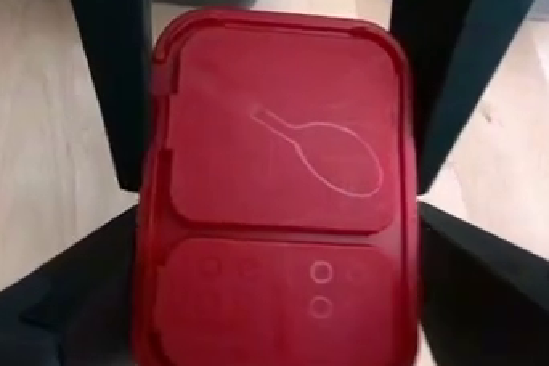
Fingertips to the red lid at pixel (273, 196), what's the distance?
About 27 millimetres.

